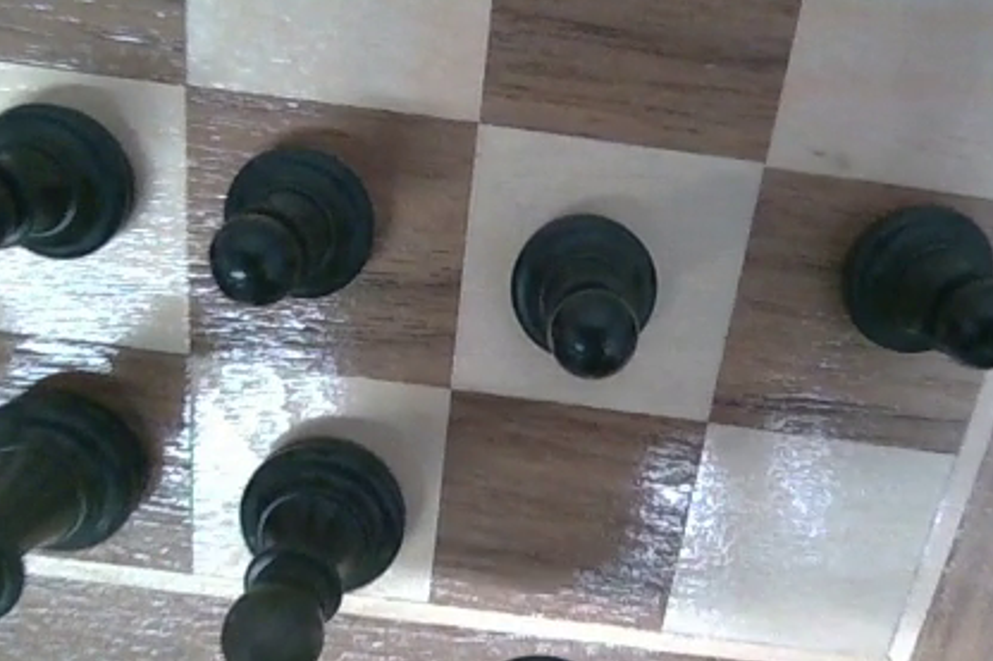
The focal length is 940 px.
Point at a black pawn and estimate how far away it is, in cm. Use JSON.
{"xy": [924, 289], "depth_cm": 9.1}
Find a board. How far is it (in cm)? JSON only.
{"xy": [738, 523], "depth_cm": 11.7}
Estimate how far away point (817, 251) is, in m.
0.10
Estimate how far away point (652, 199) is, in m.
0.10
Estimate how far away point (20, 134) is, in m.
0.09
